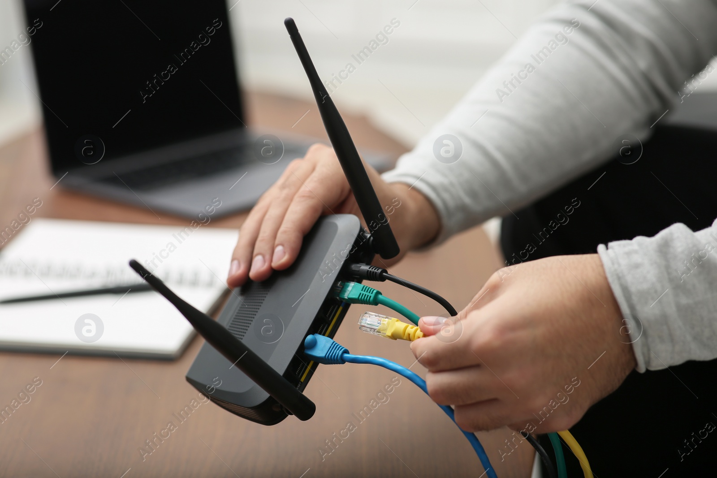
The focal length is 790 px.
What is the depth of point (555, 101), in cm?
69.5
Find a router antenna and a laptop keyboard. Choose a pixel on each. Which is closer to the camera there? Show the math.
Router antenna: at (346, 153), depth ≈ 52.5 cm
Laptop keyboard: at (183, 169), depth ≈ 88.7 cm
Compare the depths: 52.5 < 88.7
Closer to the camera: router antenna
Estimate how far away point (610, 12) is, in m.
0.726
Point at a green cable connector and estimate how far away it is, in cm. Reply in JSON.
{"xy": [371, 298], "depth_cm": 47.8}
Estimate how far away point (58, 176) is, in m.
0.857
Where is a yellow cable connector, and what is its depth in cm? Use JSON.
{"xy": [388, 327], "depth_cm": 46.1}
